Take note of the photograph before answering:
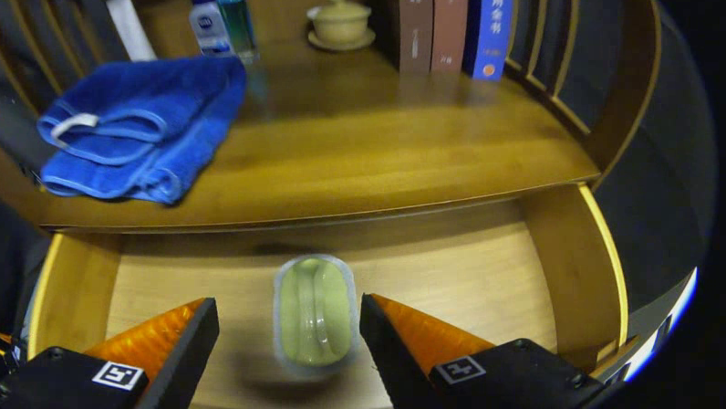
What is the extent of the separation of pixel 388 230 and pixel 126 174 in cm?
25.0

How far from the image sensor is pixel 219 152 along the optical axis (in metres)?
0.219

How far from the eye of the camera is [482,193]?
198 millimetres

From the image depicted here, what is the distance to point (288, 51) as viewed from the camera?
33.9 cm

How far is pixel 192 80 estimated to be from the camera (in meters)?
0.197

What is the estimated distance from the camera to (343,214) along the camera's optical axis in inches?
7.31

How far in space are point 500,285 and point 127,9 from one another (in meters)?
0.567

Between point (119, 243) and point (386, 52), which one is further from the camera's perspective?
point (386, 52)

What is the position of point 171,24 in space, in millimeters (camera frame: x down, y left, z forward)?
(-312, 267, 298)

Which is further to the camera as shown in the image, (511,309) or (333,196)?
(511,309)

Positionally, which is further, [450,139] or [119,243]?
[119,243]

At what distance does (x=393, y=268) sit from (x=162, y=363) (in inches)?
9.34

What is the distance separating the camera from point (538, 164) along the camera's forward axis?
0.709 ft

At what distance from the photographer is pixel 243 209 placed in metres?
0.185

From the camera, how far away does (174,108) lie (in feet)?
0.571

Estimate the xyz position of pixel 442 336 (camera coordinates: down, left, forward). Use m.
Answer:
(0.058, -0.034, 0.103)

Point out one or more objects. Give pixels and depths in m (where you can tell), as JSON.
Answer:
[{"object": "small white-and-blue bottle", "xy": [208, 24], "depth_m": 0.278}, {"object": "brown wooden countertop", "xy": [355, 152], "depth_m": 0.220}, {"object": "saucer", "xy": [353, 46], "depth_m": 0.312}, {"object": "wooden drawer", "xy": [546, 279]}]

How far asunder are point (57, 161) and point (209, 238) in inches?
7.43
